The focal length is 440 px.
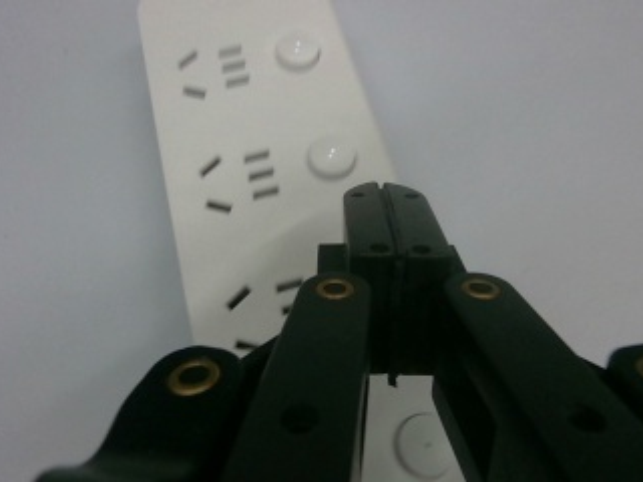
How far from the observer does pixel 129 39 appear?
0.191m

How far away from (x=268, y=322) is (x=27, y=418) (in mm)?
87

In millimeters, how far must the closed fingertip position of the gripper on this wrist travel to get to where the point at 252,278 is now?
39

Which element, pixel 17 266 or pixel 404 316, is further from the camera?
pixel 17 266

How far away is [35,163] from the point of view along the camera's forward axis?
6.76 inches

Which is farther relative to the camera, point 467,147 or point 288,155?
point 467,147

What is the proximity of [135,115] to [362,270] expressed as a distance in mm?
136

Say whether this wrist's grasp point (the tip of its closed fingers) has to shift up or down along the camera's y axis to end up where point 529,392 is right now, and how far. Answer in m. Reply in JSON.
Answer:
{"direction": "down", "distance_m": 0.017}

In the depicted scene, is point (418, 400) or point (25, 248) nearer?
point (418, 400)

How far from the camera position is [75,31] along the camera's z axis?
0.634ft

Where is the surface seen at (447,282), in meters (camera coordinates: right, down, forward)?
(0.023, 0.007, 0.078)

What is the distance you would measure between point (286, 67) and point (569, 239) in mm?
118

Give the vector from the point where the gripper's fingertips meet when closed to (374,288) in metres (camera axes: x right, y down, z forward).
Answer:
(-0.007, 0.007, -0.028)

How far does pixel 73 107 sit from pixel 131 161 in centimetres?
3.7

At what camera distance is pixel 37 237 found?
0.529 ft

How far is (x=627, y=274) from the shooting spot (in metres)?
0.150

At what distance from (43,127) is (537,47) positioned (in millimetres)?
208

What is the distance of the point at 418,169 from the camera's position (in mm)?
168

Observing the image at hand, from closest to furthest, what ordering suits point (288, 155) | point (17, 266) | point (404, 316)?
1. point (404, 316)
2. point (288, 155)
3. point (17, 266)

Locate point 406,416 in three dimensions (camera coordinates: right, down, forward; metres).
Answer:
(0.022, 0.045, 0.110)

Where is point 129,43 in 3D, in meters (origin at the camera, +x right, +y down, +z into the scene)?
(-0.081, -0.084, 0.190)

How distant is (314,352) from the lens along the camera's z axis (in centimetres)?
6.3

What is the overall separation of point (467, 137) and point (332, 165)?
70 mm

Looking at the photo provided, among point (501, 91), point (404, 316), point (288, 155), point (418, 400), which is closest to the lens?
point (404, 316)

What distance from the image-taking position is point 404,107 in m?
0.178

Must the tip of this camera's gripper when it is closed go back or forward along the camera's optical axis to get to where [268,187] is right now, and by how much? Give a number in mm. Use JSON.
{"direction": "forward", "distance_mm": 21}

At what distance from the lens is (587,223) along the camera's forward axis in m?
0.157
